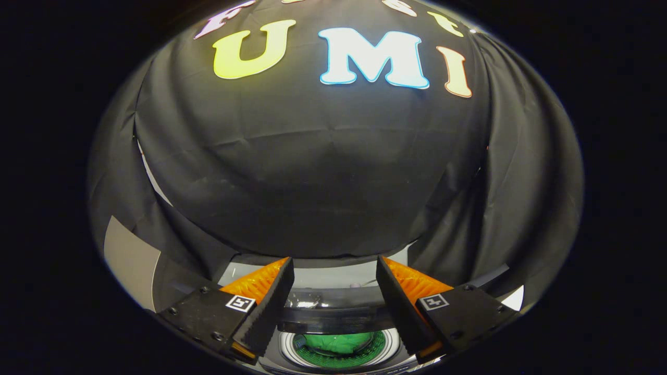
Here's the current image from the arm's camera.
From the camera's viewpoint, is the spot at (468, 236) closer in than the spot at (481, 235)? Yes or no? -> No
Less than 0.4 meters from the camera: is that where the spot at (311, 144) is? Yes or no? -> No
From where this photo was taken, how far away is the spot at (281, 156), in m? Just the number. -> 0.585
Looking at this photo, what's the depth of the spot at (280, 148), in m? Just the number. -> 0.567
Where along the depth axis is the spot at (294, 172), counting from the camera, in m? Just the number. -> 0.627
Tell me how far into the scene the spot at (441, 187) sits, measured from the camera. I need it in m. Just the number. -> 0.763
